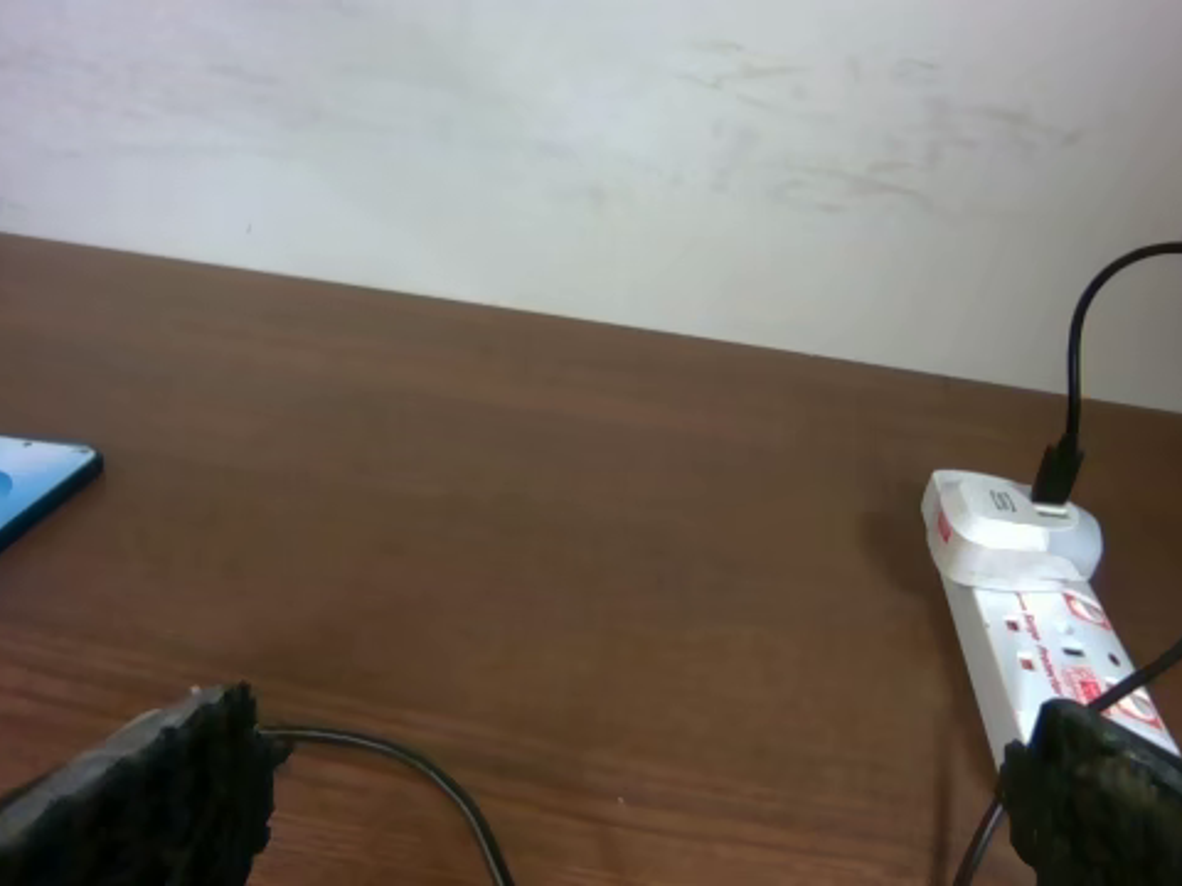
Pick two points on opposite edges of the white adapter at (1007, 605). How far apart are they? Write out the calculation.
Real span ~ 6.4 cm
Edges: (957, 621), (1086, 581)
Span in pixels = sqrt((1086 - 957)**2 + (621 - 581)**2) = 135 px
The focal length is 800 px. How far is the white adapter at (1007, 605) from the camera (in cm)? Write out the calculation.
Depth = focal length * real span / span in pixels = 800 * 6.4 / 135 = 37.9 cm
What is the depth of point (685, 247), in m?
0.59
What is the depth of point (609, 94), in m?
0.55
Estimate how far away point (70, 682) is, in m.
0.29
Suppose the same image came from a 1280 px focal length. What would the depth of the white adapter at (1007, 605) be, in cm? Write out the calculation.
Depth = focal length * real span / span in pixels = 1280 * 6.4 / 135 = 60.7 cm
